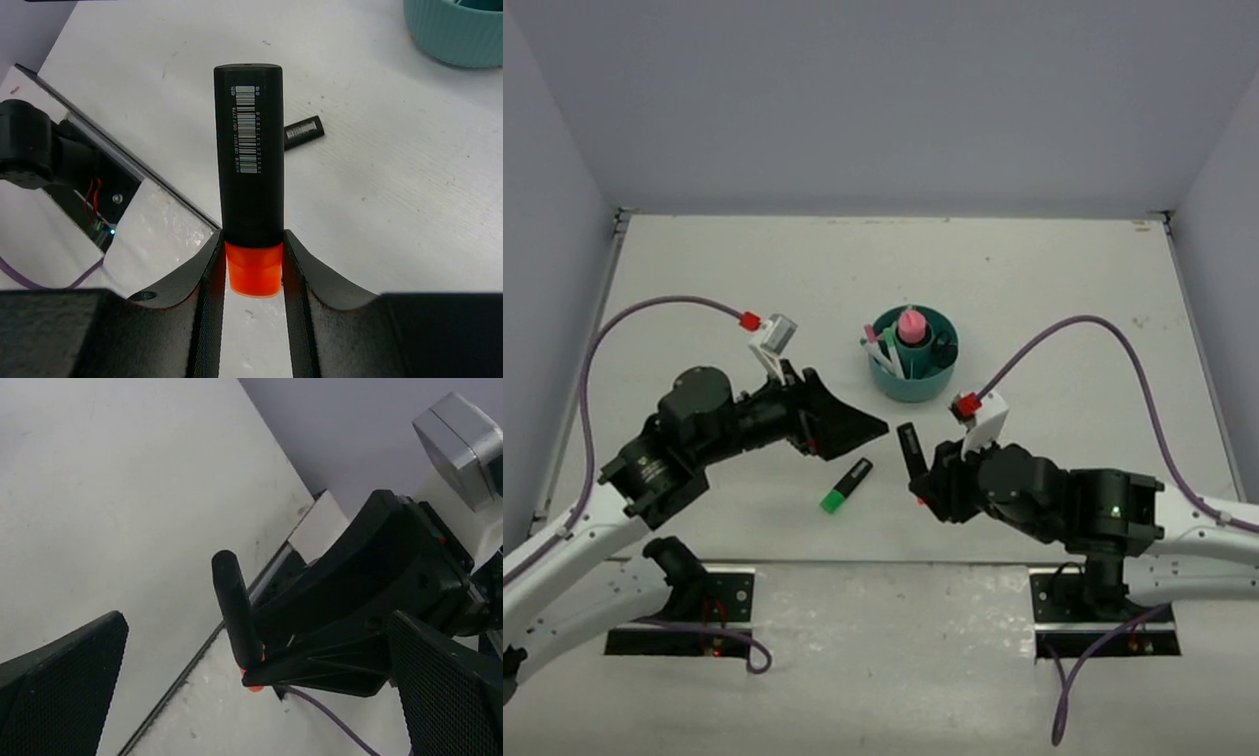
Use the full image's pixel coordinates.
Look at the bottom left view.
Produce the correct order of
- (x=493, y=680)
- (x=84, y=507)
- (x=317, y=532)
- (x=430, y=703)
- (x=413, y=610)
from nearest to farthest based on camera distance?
(x=493, y=680), (x=430, y=703), (x=413, y=610), (x=84, y=507), (x=317, y=532)

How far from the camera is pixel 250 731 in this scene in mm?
488

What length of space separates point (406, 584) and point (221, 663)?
0.320m

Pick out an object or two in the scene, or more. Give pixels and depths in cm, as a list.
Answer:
- held highlighter (231,612): 21.4 cm

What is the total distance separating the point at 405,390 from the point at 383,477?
0.143 metres

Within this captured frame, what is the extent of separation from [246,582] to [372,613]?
363 millimetres

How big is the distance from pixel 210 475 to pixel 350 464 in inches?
11.39

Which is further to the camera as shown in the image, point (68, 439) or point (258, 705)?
point (258, 705)

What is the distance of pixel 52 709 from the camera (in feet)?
0.337

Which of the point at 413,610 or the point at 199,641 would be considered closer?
the point at 413,610

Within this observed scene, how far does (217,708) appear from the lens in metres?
0.466

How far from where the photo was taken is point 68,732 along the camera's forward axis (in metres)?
0.111

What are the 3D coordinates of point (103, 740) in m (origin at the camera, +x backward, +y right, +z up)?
(-0.376, -0.125, -0.147)

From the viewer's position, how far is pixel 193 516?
0.542 metres

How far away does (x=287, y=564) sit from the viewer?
637mm

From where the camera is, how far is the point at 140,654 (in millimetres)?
429

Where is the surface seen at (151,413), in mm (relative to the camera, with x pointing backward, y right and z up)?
(-548, -123, 189)

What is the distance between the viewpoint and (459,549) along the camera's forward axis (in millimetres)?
211
